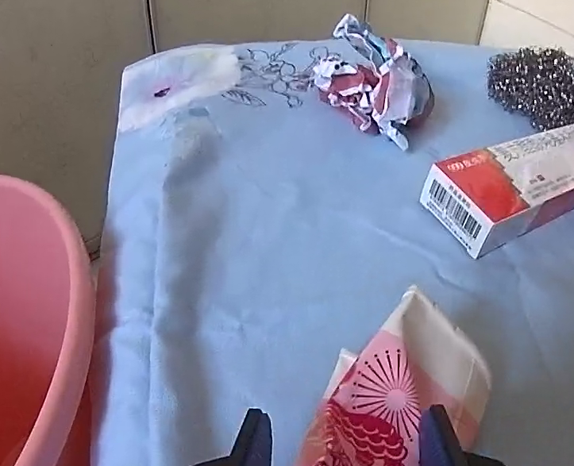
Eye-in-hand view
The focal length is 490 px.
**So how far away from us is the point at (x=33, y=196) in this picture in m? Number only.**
0.212

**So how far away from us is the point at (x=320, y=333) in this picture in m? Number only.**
0.172

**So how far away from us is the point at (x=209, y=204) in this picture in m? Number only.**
0.218

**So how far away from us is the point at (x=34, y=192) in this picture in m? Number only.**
0.213

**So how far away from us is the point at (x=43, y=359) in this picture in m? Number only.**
0.315

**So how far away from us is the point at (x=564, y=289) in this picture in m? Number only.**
0.187

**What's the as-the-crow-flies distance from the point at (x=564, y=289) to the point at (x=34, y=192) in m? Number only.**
0.247

